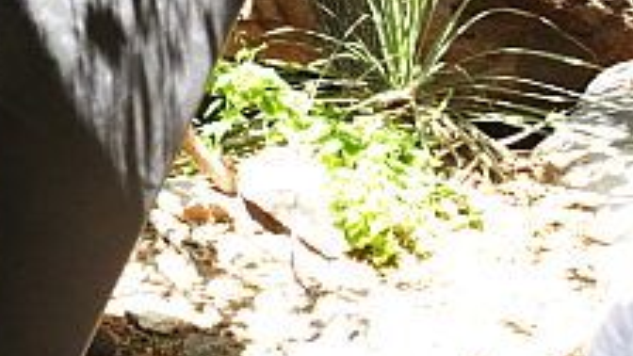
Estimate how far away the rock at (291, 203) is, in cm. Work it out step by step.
Edge pixels: (285, 146), (320, 257)
Real size: about 30.7 cm
Size in the image = sqrt((320 - 285)^2 + (257 - 146)^2) = 116 px
Focal length: about 1730 px
Distance = focal length * real size / size in the image = 1730 * 30.7 / 116 = 457.9 cm
